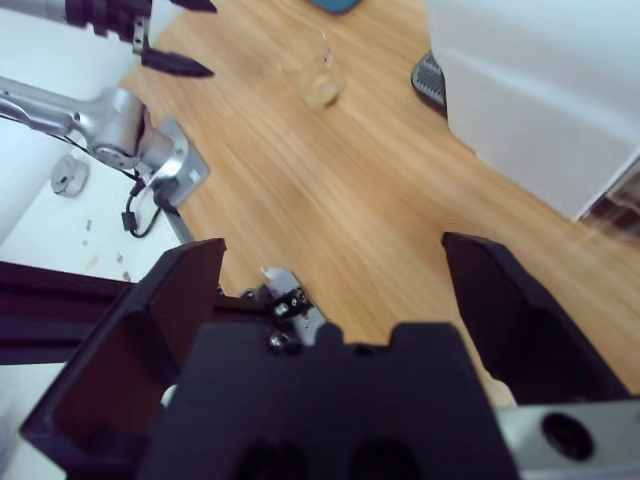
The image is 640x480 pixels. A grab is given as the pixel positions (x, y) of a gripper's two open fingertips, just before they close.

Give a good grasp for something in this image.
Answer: [[286, 81], [334, 50]]

